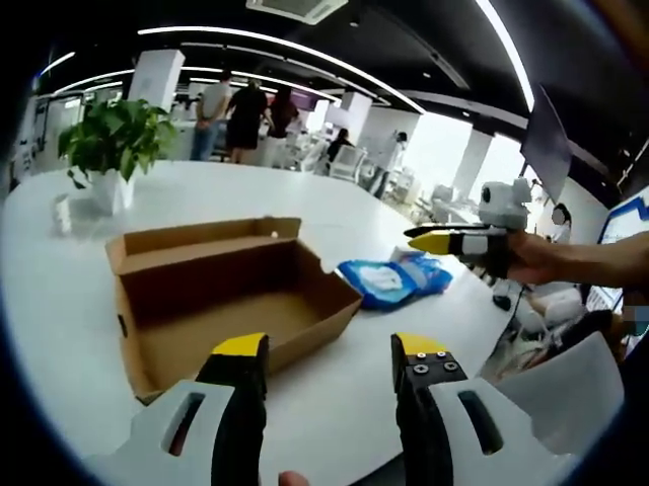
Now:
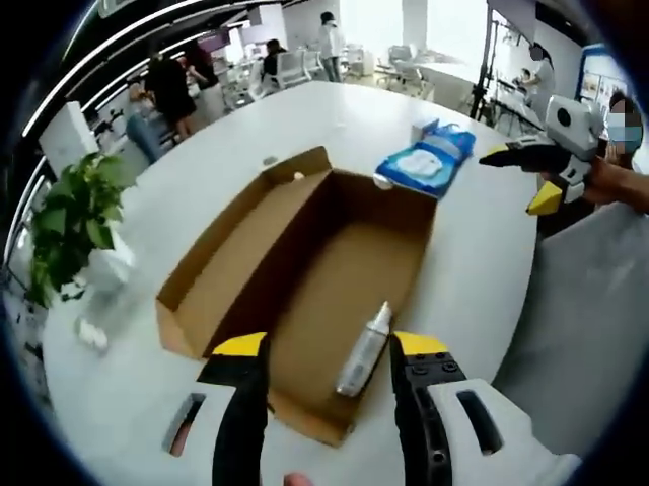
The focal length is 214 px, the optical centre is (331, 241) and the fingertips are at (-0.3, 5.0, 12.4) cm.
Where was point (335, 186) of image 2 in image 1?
[291, 253]
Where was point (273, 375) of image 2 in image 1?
[149, 339]
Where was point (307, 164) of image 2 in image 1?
[284, 228]
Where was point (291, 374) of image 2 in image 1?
[159, 347]
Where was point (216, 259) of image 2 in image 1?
[177, 249]
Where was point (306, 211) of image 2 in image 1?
[257, 253]
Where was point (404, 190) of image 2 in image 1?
[337, 279]
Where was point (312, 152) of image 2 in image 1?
[291, 220]
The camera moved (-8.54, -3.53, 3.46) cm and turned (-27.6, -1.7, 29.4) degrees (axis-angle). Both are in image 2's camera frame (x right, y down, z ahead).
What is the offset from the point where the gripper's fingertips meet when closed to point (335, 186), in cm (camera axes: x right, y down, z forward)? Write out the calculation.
Match in image 1: (291, 253)
Lens distortion: small
With the camera's turn undone = (291, 253) rotated by (27.6, 1.7, -29.4) degrees = (279, 168)
Disparity in x = 279 - 335 = -56 px
Pixels from centre = 279 - 331 = -52 px
Depth = (focal length · move right - pixels from centre · move ahead) / disparity = (214 · (-8.54) - (-52) · 3.46) / (-56) = (-1827.56 - (-179.92)) / (-56) = -1647.64 / (-56) = 29.4 cm
Right of the camera ≈ 0.4 cm
Down from the camera ≈ -7.7 cm
Offset = (right, down, depth) - fingertips = (0.4, -7.7, 29.4) - (-0.3, 5.0, 12.4) = (0.7, -12.7, 17.0) cm
Would closing now pinch that exact spot? no
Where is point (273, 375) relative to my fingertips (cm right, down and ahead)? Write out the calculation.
Match in image 1: (149, 339)
Lens distortion: too large to triangulate
Depth ≈ 21.8 cm
Right of the camera ≈ -7.2 cm
Down from the camera ≈ 16.4 cm
Offset = (right, down, depth) - fingertips = (-7.2, 16.4, 21.8) - (-0.3, 5.0, 12.4) = (-6.9, 11.4, 9.4) cm
Would closing now pinch that exact spot? no
